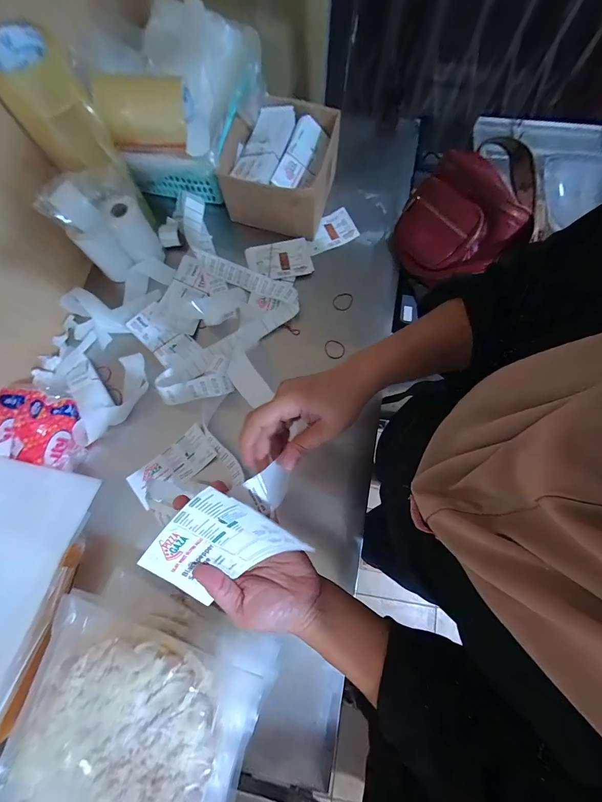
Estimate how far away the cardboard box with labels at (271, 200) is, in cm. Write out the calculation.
Edges: (296, 99), (262, 230)
Real size: about 25.4 cm
Size in the image = sqrt((296 - 262)^2 + (230 - 99)^2) = 135 px
Focal length: about 310 px
Depth = focal length * real size / size in the image = 310 * 25.4 / 135 = 58.3 cm
